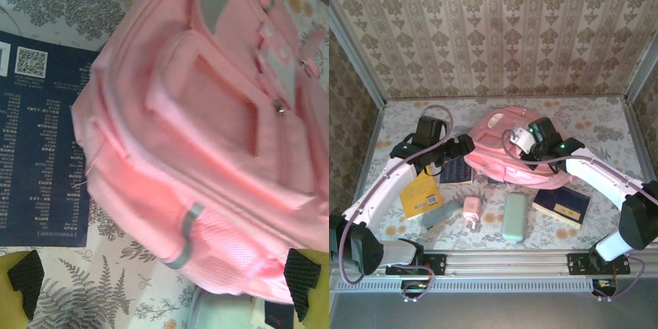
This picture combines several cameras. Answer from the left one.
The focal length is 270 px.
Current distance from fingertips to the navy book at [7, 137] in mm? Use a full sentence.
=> The navy book at [7, 137] sits 196 mm from the gripper's fingertips.
